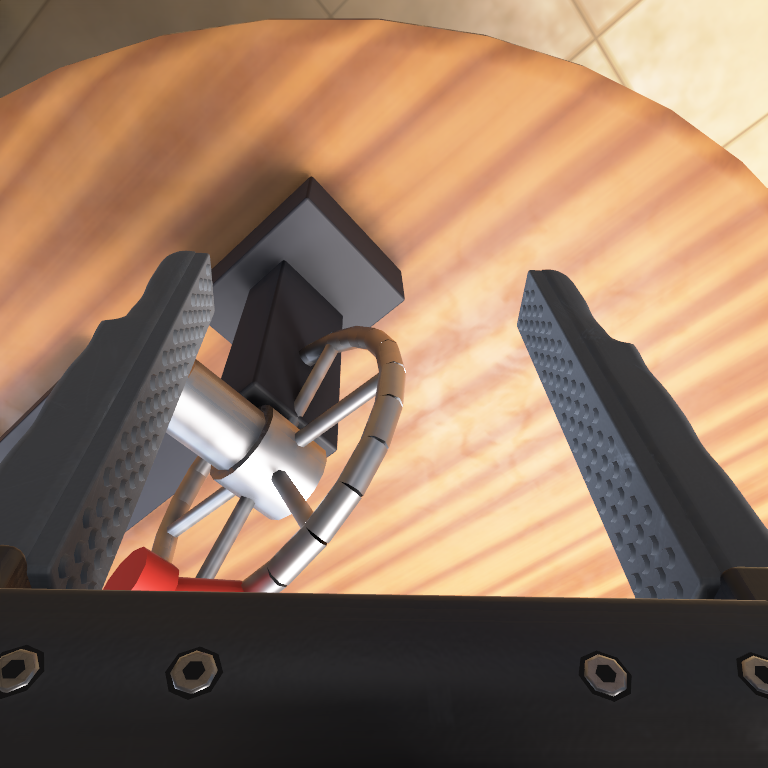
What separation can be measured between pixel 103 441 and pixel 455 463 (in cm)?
53.4

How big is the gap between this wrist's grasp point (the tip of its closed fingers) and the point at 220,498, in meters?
0.191

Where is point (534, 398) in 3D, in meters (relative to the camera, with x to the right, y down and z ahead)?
(0.136, 0.013, 0.573)

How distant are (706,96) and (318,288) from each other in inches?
41.05

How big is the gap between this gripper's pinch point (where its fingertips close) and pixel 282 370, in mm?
179

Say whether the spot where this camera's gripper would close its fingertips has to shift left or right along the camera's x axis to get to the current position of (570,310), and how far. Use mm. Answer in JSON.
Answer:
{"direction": "right", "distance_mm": 46}

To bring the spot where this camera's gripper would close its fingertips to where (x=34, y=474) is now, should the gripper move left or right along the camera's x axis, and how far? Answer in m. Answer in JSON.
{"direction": "left", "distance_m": 0.045}

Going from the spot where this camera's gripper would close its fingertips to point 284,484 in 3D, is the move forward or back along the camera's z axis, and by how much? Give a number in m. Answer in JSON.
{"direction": "forward", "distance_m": 0.109}

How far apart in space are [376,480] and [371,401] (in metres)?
0.096

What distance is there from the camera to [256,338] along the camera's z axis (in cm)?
35.3

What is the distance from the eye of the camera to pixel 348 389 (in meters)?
0.561

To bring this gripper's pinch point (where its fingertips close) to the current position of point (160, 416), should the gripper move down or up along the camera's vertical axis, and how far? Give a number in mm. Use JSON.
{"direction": "down", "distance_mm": 31}

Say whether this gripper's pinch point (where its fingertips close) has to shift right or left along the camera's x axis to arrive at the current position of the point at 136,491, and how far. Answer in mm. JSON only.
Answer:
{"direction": "left", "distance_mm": 38}

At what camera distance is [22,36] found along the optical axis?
1.054 metres

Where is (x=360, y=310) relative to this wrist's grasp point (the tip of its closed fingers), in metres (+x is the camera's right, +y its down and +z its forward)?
(-0.013, -0.028, 0.289)

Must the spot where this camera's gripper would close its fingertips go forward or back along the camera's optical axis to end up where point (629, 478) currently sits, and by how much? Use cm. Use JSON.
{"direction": "back", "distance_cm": 6.4}

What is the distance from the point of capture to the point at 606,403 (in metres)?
0.114

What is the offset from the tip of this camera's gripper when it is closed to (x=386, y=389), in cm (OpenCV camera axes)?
(0.5, 2.7, 9.7)

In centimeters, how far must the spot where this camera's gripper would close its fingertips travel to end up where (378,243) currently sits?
33.0

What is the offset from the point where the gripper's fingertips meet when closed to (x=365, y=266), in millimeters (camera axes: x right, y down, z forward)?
(-9, -57, 270)
